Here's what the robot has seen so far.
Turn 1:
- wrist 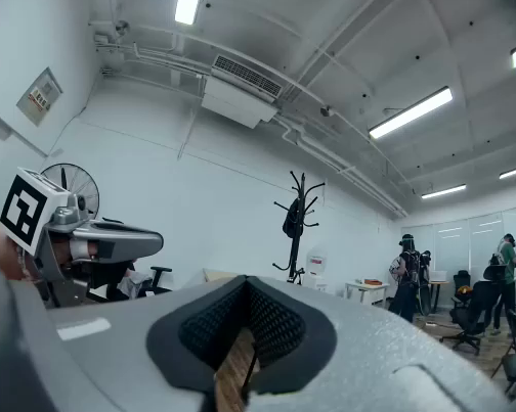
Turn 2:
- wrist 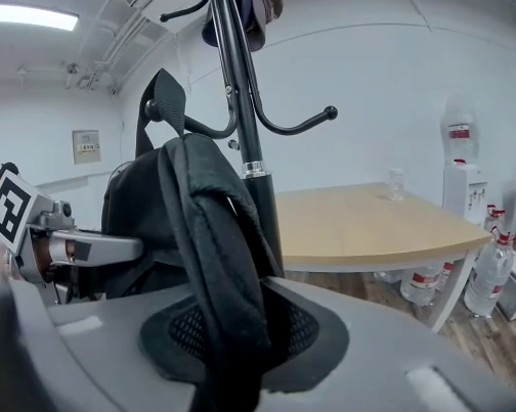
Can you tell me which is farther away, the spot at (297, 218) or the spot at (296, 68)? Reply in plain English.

Of the spot at (297, 218) and the spot at (296, 68), the one with the larger depth is the spot at (296, 68).

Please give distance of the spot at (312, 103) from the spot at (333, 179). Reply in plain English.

The 3D distance between the spot at (312, 103) and the spot at (333, 179) comes to 0.63 m.

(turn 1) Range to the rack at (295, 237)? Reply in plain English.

Relative to the camera, the rack at (295, 237) sits at a depth of 1.01 m.

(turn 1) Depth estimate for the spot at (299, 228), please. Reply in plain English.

The camera is separated from the spot at (299, 228) by 1.02 m.

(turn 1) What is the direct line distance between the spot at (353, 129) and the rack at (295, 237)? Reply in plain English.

From the spot at (353, 129) to the rack at (295, 237) it is 2.85 m.

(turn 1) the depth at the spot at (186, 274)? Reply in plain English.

Relative to the camera, the spot at (186, 274) sits at a depth of 1.63 m.

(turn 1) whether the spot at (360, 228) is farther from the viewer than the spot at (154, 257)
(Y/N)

Y

